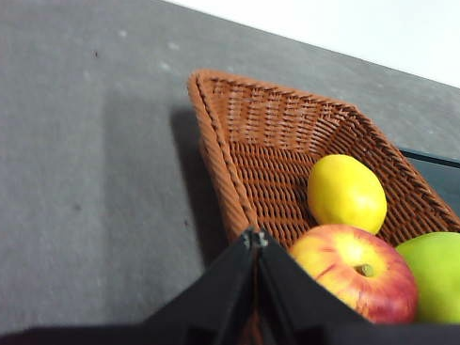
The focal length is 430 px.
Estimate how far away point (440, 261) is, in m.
0.249
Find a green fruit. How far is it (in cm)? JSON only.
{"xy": [456, 280], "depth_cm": 23.8}
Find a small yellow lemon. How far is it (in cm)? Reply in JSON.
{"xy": [346, 193], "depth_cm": 31.4}
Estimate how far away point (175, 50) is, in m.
0.562
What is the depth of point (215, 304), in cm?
8.6
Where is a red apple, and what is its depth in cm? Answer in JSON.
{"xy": [356, 271], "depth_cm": 22.2}
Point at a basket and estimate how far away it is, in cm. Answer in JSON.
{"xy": [259, 142], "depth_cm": 42.2}
